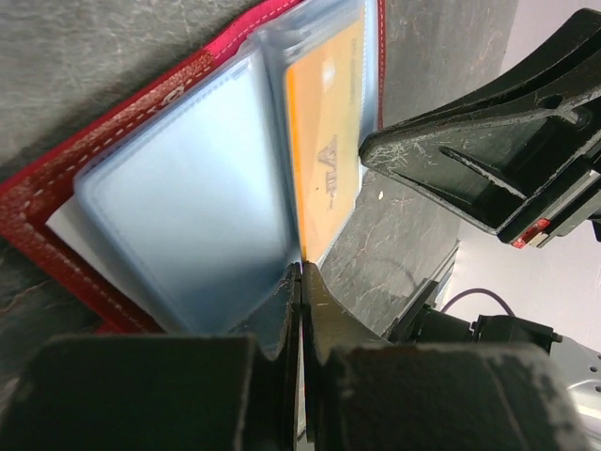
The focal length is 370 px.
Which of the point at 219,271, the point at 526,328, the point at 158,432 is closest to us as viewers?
the point at 158,432

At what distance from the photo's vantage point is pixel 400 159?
0.564 feet

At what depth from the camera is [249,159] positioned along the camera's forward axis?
0.108 meters

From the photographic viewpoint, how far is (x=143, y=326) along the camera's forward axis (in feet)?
0.313

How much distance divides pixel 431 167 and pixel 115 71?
5.56 inches

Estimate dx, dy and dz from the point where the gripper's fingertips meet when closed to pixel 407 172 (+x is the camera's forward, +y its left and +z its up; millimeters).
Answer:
(28, -51, 46)

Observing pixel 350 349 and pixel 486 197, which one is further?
pixel 486 197

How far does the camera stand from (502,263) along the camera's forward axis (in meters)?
0.690

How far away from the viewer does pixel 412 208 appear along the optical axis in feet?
1.080

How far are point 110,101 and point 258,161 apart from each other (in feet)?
0.146

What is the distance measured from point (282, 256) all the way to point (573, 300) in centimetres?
70.5

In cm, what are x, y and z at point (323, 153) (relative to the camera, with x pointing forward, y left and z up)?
(13.9, -0.7, 2.7)

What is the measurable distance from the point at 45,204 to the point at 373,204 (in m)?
0.191

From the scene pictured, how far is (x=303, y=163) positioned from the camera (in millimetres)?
127

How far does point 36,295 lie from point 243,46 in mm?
78

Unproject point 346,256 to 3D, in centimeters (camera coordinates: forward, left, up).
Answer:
(22.0, -2.4, -1.8)

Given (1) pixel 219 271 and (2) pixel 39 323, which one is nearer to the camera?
(2) pixel 39 323

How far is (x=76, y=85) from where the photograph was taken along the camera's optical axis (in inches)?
2.82

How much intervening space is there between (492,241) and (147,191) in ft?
2.370

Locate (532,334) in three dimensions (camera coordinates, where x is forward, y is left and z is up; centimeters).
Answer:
(39.1, -24.3, -11.5)

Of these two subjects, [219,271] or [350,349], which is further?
[219,271]

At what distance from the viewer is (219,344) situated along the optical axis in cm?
3.4

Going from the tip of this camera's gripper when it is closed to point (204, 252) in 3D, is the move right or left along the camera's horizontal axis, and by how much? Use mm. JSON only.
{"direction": "left", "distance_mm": 26}

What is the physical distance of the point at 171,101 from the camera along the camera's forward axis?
8.5 centimetres

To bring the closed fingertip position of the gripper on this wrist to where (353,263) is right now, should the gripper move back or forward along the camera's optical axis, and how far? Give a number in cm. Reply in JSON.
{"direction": "forward", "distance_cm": 8.6}

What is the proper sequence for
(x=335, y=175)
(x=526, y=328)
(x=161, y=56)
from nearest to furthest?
1. (x=161, y=56)
2. (x=335, y=175)
3. (x=526, y=328)

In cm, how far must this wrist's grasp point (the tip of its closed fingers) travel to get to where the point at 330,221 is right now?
2.9
